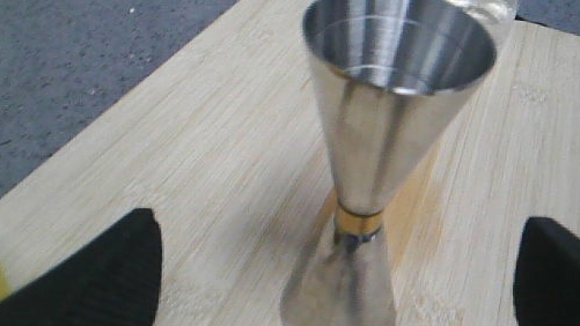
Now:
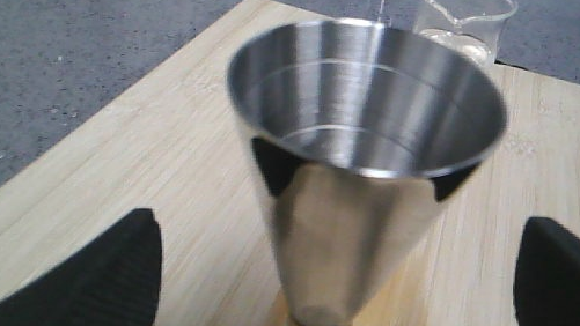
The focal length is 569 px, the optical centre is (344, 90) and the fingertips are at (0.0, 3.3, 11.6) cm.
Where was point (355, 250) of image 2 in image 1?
[388, 147]
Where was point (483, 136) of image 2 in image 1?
[478, 69]
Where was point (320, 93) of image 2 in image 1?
[364, 40]
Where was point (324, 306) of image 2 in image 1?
[364, 192]
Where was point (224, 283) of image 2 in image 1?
[281, 193]
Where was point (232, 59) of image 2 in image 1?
[305, 12]
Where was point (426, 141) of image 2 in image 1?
[438, 76]
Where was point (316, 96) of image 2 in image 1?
[361, 43]
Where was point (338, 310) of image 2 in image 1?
[374, 196]
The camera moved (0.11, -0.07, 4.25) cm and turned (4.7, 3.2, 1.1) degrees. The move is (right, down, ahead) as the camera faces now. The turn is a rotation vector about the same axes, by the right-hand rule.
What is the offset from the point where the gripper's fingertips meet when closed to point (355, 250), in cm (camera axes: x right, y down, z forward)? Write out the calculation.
In image 1: (388, 147)
Lens distortion: small
Corrected for the turn = (388, 147) rotated by (-4.7, -3.2, -1.1) degrees = (358, 194)
Parallax in y = 194 − 250 = -56 px
Pixels from centre = 194 − 90 = 104 px
Depth = (focal length × move down − pixels from centre × move ahead) ÷ parallax = (569 × (-0.07) − 104 × 4.25) ÷ (-56) = (-39.83 − 442) ÷ (-56) = -481.83 ÷ (-56) = 8.6 cm
Right of the camera = (x − centre x) × depth ÷ focal length = (355 − 344) × 8.6 ÷ 569 = 0.2 cm
Down from the camera = (y − centre y) × depth ÷ focal length = (250 − 90) × 8.6 ÷ 569 = 2.4 cm
From the fingertips = (right, down, depth) − fingertips = (0.2, 2.4, 8.6) − (0.0, 3.3, 11.6) = (0.2, -0.9, -3.0) cm
Between the fingers? no
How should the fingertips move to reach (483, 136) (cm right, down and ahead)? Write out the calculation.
In image 1: (478, 69)
Lens distortion: small
Corrected for the turn = (478, 69) rotated by (-4.7, -3.2, -1.1) degrees = (445, 113)
Parallax in x = 445 − 483 = -38 px
Pixels from centre = 445 − 344 = 101 px
Depth = (focal length × move right − pixels from centre × move ahead) ÷ parallax = (569 × 0.11 − 101 × 4.25) ÷ (-38) = (62.59 − 429.25) ÷ (-38) = -366.66 ÷ (-38) = 9.6 cm
Right of the camera = (x − centre x) × depth ÷ focal length = (483 − 344) × 9.6 ÷ 569 = 2.3 cm
Down from the camera = (y − centre y) × depth ÷ focal length = (136 − 90) × 9.6 ÷ 569 = 0.8 cm
From the fingertips = (right, down, depth) − fingertips = (2.3, 0.8, 9.6) − (0.0, 3.3, 11.6) = (2.3, -2.5, -2.0) cm
Between the fingers? no
